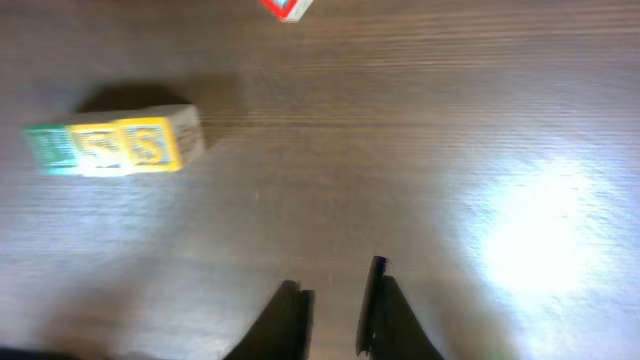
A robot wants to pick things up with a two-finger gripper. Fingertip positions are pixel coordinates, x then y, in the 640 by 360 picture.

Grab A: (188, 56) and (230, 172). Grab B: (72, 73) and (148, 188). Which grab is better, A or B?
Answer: B

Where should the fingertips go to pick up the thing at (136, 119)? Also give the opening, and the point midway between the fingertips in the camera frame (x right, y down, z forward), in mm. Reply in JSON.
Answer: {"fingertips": [[113, 89], [143, 175]], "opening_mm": 55, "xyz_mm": [-115, -27, 197]}

